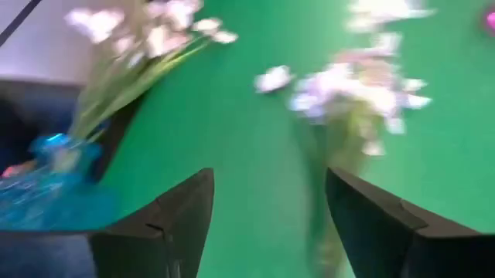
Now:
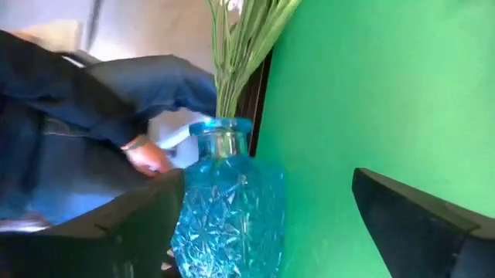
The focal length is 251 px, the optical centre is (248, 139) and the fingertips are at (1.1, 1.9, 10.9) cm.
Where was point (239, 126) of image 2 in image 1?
[87, 150]
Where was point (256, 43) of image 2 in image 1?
[126, 90]
